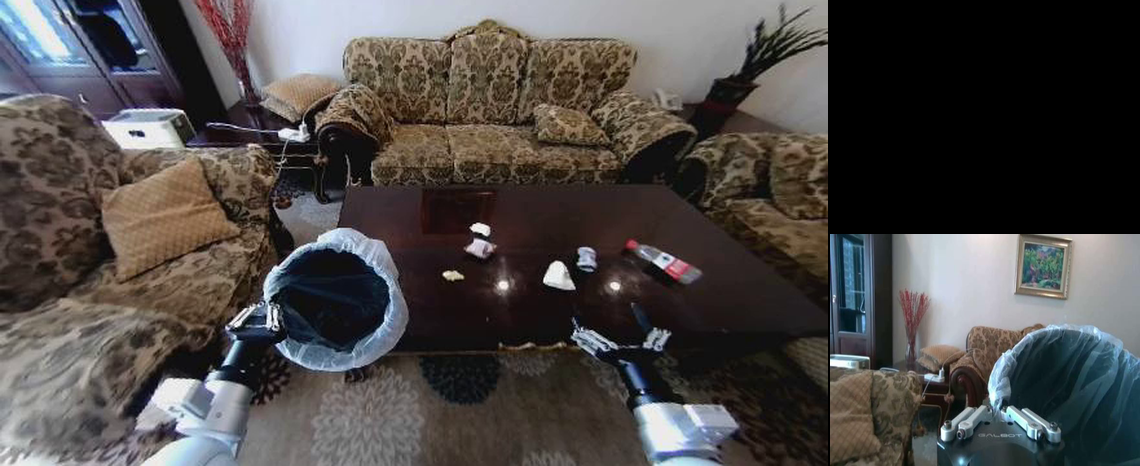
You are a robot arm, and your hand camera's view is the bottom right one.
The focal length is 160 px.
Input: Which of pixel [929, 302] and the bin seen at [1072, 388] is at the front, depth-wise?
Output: Going with the bin seen at [1072, 388].
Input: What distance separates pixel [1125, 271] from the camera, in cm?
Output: Estimated at 245 centimetres.
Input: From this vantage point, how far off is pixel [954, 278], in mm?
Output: 2352 millimetres from the camera.
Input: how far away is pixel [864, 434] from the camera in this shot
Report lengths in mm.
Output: Looks like 782 millimetres.
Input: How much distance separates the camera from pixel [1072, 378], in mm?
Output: 240 millimetres or so.
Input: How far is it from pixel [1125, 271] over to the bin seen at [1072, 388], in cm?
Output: My estimate is 315 centimetres.
